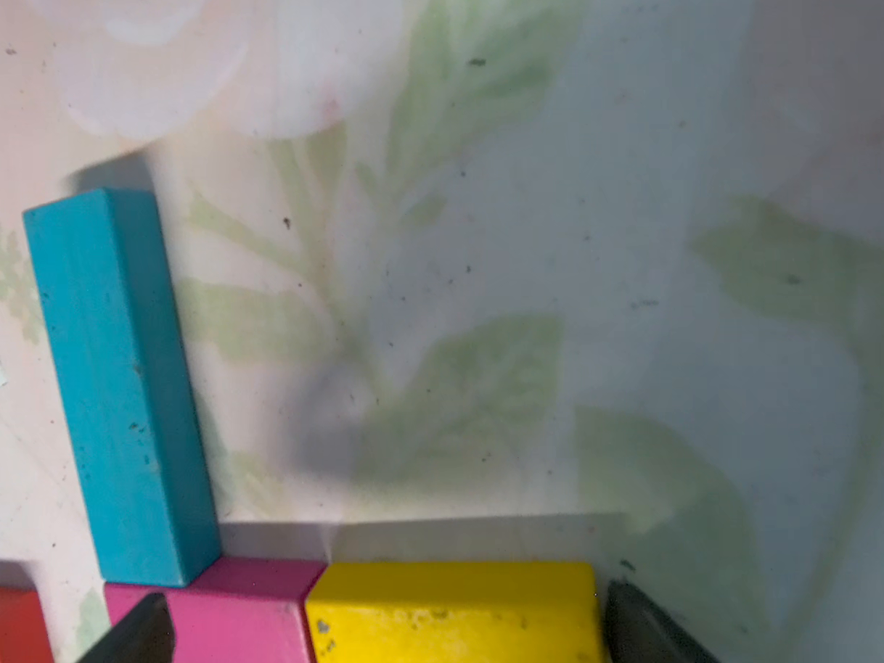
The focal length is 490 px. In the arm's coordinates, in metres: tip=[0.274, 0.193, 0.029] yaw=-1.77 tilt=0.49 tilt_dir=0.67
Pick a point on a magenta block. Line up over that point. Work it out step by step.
Magenta block: at (237, 637)
Spot straight below the gripper: (389, 580)
Gap right in the picture ~ -0.037 m
Gap up in the picture ~ -0.021 m
Picture right, in the arm's axes = (cos(yaw), sin(yaw)) = (cos(-1.77), sin(-1.77)) = (-0.198, -0.980)
Picture up, in the arm's axes = (-sin(yaw), cos(yaw)) = (0.980, -0.198)
Move = gap right * picture right + gap up * picture up = -0.037 * (-0.198, -0.980) + (-0.021) * (0.980, -0.198) = (-0.013, 0.040) m
Target = tip + move = (0.274, 0.193) + (-0.013, 0.040) = (0.261, 0.233) m
Length of the move = sqrt((-0.013)**2 + 0.040**2) = 0.042 m
Lined up before moving (within 0.02 m)? 0.042 >= 0.02, so no
